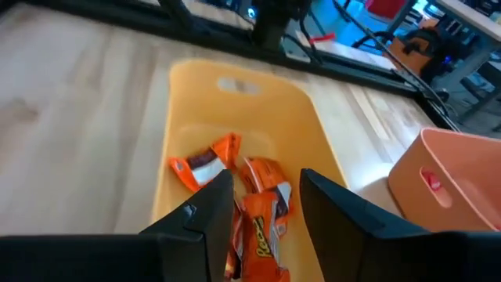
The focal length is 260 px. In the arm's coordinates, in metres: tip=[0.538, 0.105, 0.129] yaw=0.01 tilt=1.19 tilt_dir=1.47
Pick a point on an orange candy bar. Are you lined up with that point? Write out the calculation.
Orange candy bar: at (197, 168)
Where the gripper would land if it went straight down: (215, 281)
Gap right in the image ≈ -0.030 m
Gap up in the image ≈ 0.086 m
Image right, in the arm's axes = (cos(yaw), sin(yaw)) = (cos(0.01), sin(0.01)) = (1.000, 0.010)
Image up, in the arm's axes = (-sin(yaw), cos(yaw)) = (-0.010, 1.000)
Move = gap right · image right + gap up · image up = -0.030 · (1.000, 0.010) + 0.086 · (-0.010, 1.000) = (-0.031, 0.086) m
New position = tip + move = (0.538, 0.105) + (-0.031, 0.086) = (0.507, 0.191) m
Distance to move = √((-0.031)² + 0.086²) = 0.091 m
Lined up (within 0.02 m)? 0.091 ≥ 0.02, so no
